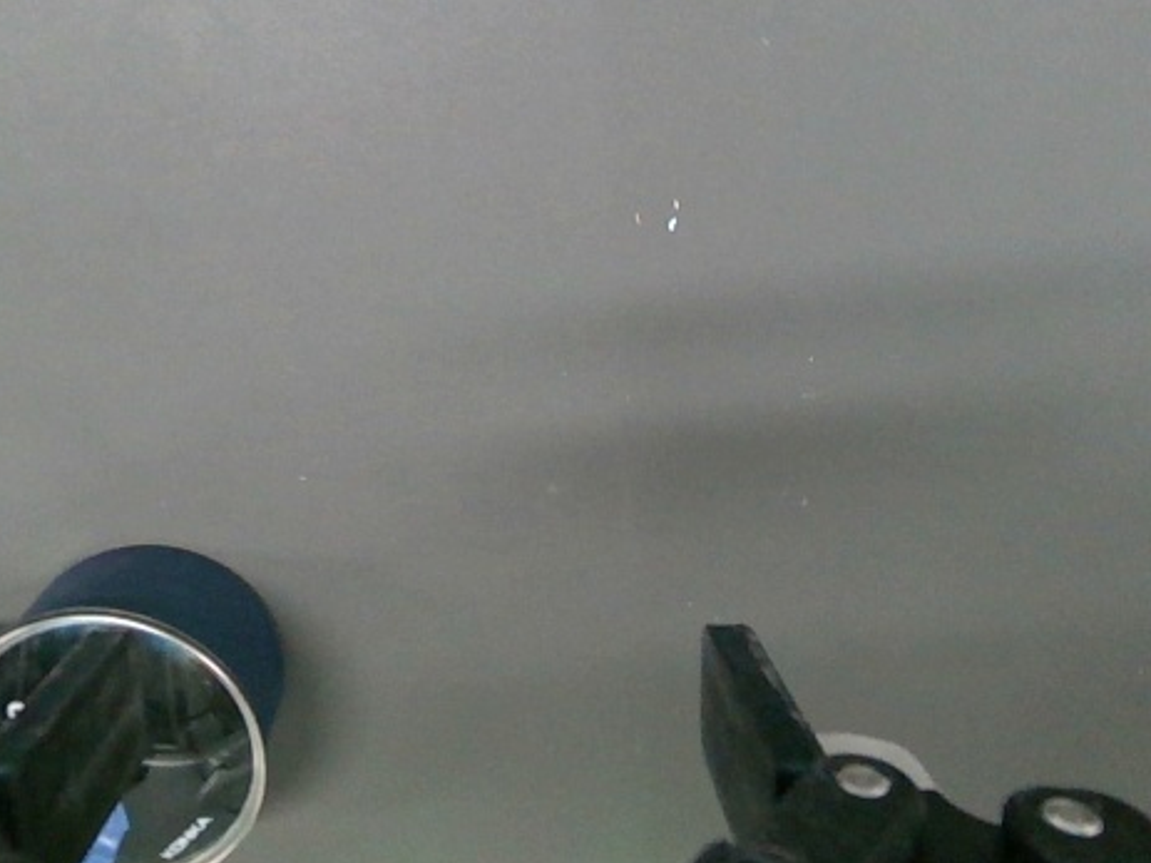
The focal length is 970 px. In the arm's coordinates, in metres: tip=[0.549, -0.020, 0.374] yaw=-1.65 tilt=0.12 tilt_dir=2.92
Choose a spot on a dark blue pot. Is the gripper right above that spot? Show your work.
Dark blue pot: at (192, 603)
Spot straight below the gripper: (478, 300)
Offset right in the picture ≈ -0.159 m
Offset up in the picture ≈ -0.161 m
Picture right, in the arm's axes = (cos(yaw), sin(yaw)) = (cos(-1.65), sin(-1.65)) = (-0.079, -0.997)
Picture up, in the arm's axes = (-sin(yaw), cos(yaw)) = (0.997, -0.079)
Move = offset right * picture right + offset up * picture up = -0.159 * (-0.079, -0.997) + (-0.161) * (0.997, -0.079) = (-0.148, 0.171) m
Target = tip + move = (0.549, -0.020) + (-0.148, 0.171) = (0.401, 0.151) m
Distance to move = sqrt((-0.148)^2 + 0.171^2) = 0.226 m
Lined up (within 0.02 m)? 0.226 >= 0.02, so no
